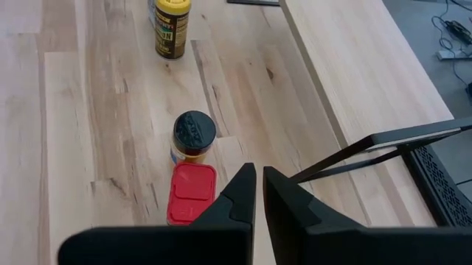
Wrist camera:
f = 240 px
Suppose the camera sits at the origin with axes x right, y down, z forward. Where, in cm, is the yellow lid?
(-7.9, -16.7, 32.0)
